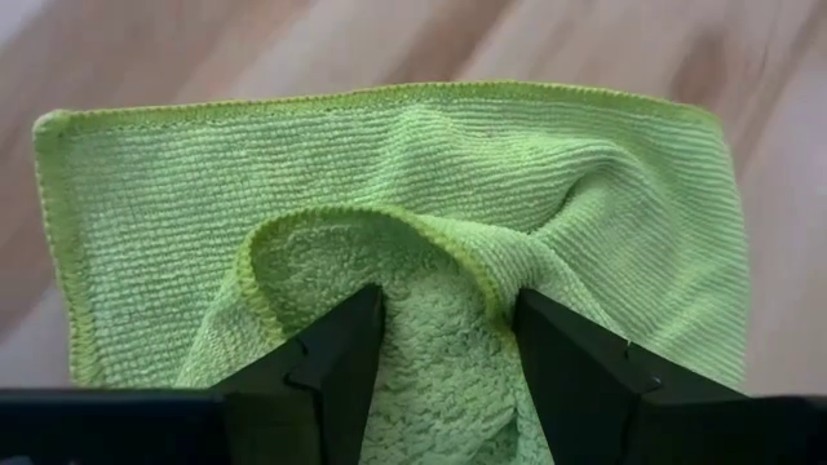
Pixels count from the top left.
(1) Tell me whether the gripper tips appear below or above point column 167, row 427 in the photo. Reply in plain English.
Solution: The gripper tips appear above point column 167, row 427 in the photo.
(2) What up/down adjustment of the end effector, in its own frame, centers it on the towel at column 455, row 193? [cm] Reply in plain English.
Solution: Go 2.9 cm up.
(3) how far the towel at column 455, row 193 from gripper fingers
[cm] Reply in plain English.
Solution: Close to 3.0 cm.
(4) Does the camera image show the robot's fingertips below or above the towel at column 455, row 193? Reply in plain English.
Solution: The robot's fingertips appear below the towel at column 455, row 193 in the camera image.
